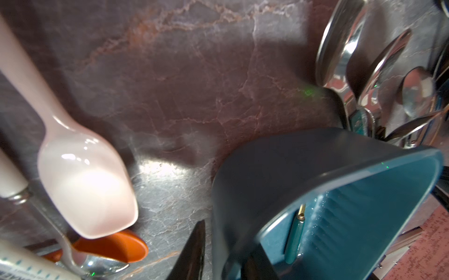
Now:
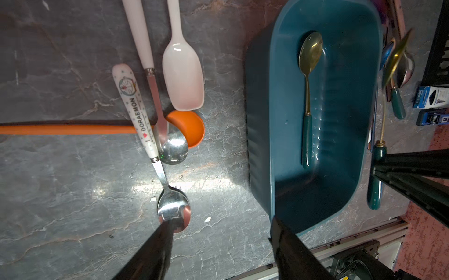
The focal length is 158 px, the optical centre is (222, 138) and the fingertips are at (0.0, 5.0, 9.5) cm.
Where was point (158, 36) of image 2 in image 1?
[22, 123]
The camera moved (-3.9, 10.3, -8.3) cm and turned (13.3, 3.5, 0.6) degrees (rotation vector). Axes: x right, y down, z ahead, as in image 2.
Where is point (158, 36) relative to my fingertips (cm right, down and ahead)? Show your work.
Same point in image 1: (22, 123)
Lens distortion: small
Corrected for the turn = (22, 123) rotated by (-13.3, -3.5, -0.6) degrees = (-7, 163)
Parallax in x = -7 - 158 = -165 px
Pixels from centre = -7 - 222 = -229 px
Depth = (focal length × move right - pixels from centre × move ahead) / parallax = (158 × (-3.9) - (-229) × (-8.3)) / (-165) = (-616.2 - 1900.7) / (-165) = -2516.9 / (-165) = 15.3 cm
Right of the camera ≈ -6.2 cm
Down from the camera ≈ -9.3 cm
From the fingertips = (right, down, depth) - fingertips = (-6.2, -9.3, 15.3) - (0.0, 5.0, 9.5) = (-6.2, -14.3, 5.8) cm
Between the fingers? no
